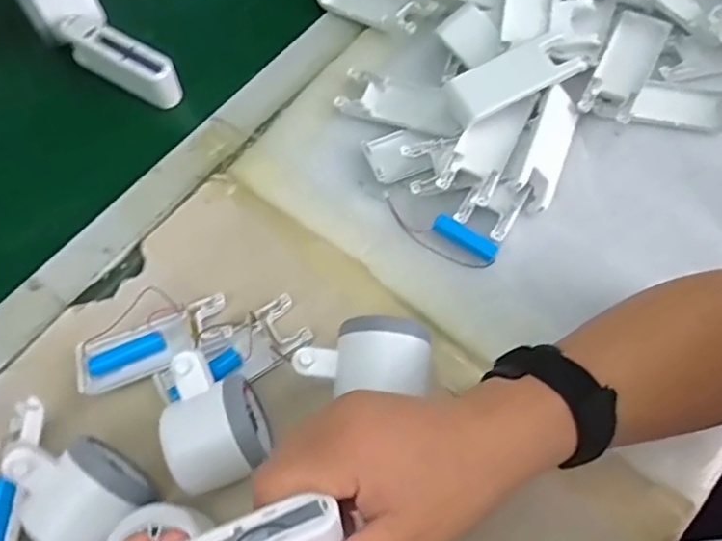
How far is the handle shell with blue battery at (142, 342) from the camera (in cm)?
43.0
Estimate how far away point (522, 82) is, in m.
0.455
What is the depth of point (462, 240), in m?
0.446
